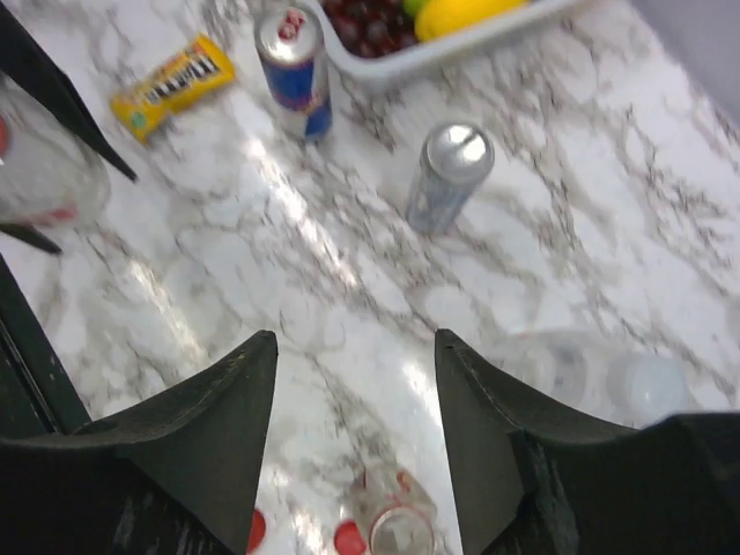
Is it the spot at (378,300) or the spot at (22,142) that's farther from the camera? the spot at (378,300)
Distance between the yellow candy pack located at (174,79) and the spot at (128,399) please 31.0 centimetres
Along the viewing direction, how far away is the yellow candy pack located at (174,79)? 44.3 centimetres
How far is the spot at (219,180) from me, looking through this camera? 45.4 centimetres
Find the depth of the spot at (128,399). 41.5 centimetres
